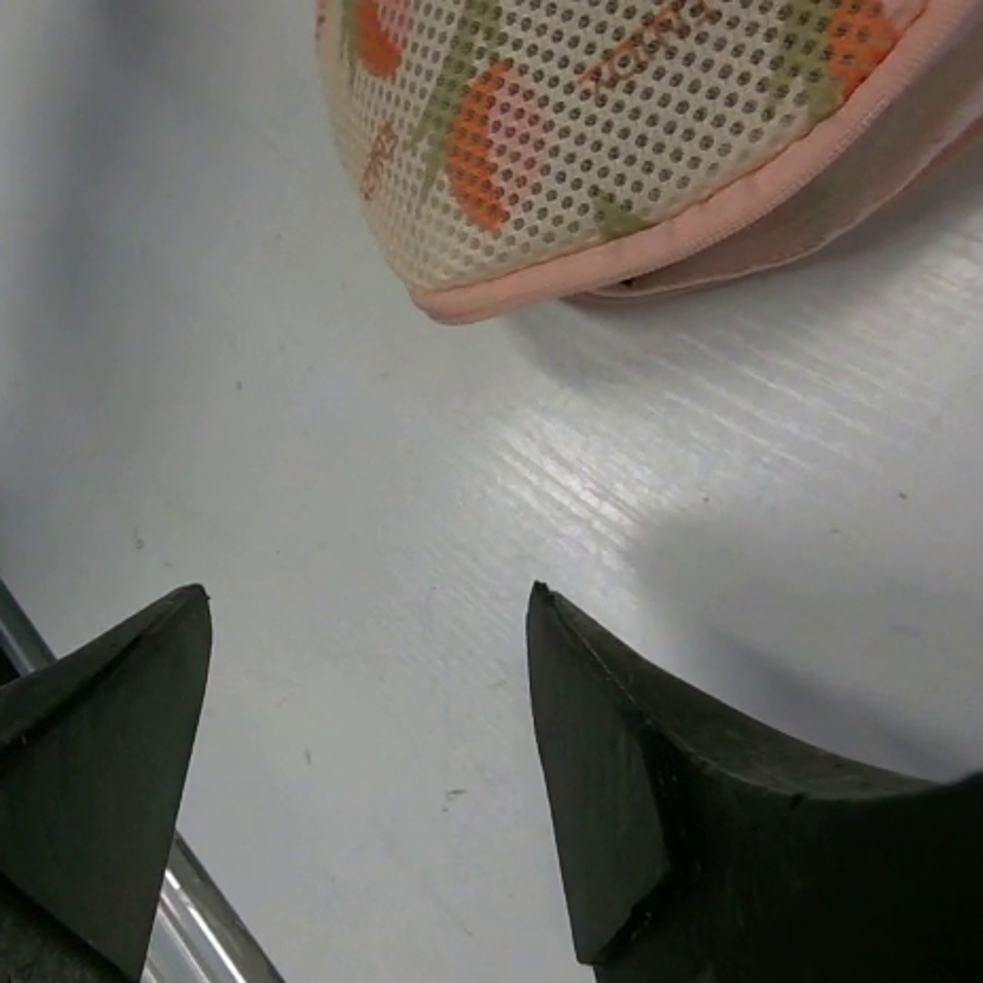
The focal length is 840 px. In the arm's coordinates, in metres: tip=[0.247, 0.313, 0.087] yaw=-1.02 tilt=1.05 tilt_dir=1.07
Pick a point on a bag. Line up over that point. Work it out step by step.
Bag: at (539, 149)
Going straight down, the gripper lands at: (572, 573)
Offset right in the image ≈ 0.022 m, ignoring height (the point only appears left of the landing spot because of the viewpoint)
Offset up in the image ≈ 0.082 m
Image right, in the arm's axes = (cos(yaw), sin(yaw)) = (cos(-1.02), sin(-1.02)) = (0.523, -0.852)
Image up, in the arm's axes = (-sin(yaw), cos(yaw)) = (0.852, 0.523)
Move = offset right · image right + offset up · image up = 0.022 · (0.523, -0.852) + 0.082 · (0.852, 0.523) = (0.081, 0.024) m
Target = tip + move = (0.247, 0.313) + (0.081, 0.024) = (0.328, 0.337) m
Distance to move = √(0.081² + 0.024²) = 0.084 m
Lined up before moving (within 0.02 m)? 0.084 ≥ 0.02, so no
